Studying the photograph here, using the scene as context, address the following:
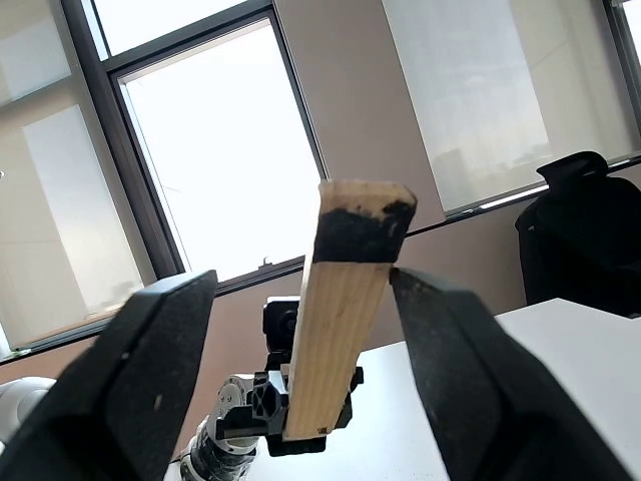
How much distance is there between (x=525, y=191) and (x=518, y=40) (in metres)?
0.69

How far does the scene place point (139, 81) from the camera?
150.6 cm

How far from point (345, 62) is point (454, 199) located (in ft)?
2.63

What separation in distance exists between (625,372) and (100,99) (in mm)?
2038

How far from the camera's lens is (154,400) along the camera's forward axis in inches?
2.71

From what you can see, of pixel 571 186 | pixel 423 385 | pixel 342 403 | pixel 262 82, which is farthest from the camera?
pixel 262 82

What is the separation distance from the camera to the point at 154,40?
145.4 cm

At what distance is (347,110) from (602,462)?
58.82 inches

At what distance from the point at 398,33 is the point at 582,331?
4.674ft

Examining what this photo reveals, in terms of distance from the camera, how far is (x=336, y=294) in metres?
0.11

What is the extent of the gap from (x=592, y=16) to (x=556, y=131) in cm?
54.1

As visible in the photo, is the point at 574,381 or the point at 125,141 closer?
the point at 574,381

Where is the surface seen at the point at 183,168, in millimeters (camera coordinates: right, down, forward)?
(-645, -445, 1521)

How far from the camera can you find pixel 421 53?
1.40 meters

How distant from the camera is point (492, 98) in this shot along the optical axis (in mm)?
1404

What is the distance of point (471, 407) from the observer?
0.202ft

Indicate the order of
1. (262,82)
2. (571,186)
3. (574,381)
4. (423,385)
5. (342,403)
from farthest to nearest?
1. (262,82)
2. (571,186)
3. (574,381)
4. (342,403)
5. (423,385)

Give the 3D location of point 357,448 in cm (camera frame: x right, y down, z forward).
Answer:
(7.0, 30.4, 48.6)

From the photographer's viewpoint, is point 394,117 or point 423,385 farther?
point 394,117

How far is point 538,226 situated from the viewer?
3.576ft

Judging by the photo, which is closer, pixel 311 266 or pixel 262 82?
pixel 311 266

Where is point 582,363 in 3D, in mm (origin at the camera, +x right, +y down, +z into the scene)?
(453, 177, 509)

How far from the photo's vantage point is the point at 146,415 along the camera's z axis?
0.07m
